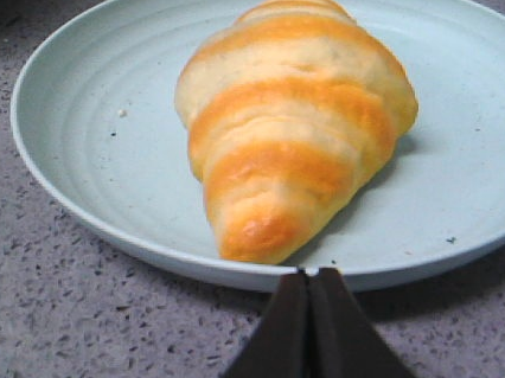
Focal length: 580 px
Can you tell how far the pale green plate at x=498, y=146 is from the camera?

Approximately 0.222 metres.

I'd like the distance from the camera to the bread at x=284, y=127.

Approximately 0.172 metres.

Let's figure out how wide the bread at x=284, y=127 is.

Approximately 0.076 metres.

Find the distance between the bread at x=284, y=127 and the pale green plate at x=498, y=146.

Approximately 0.093 metres.

